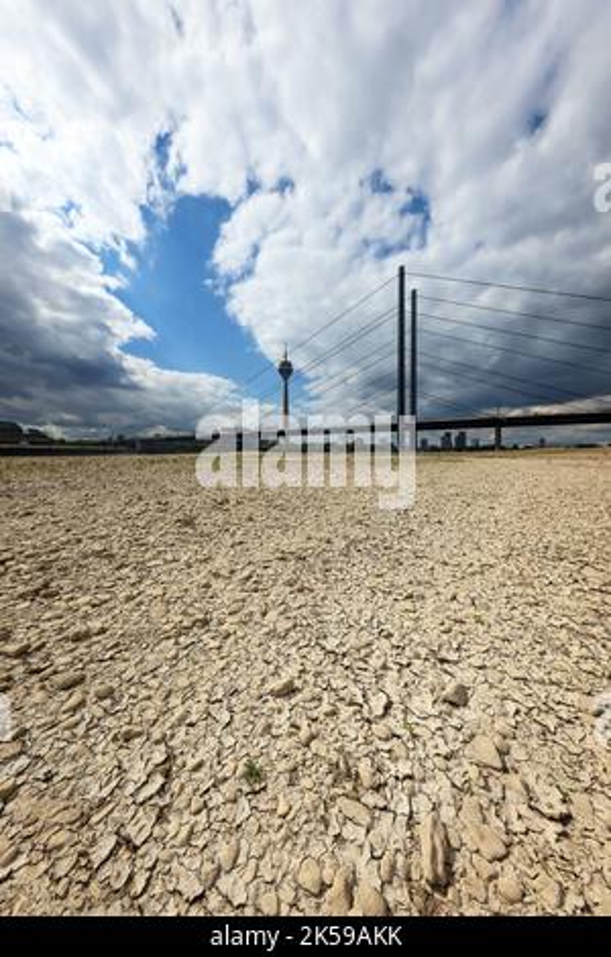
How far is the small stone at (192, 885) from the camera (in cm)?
189.5
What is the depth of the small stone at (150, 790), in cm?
236.9
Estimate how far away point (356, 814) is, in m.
2.238
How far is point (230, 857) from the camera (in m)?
2.007
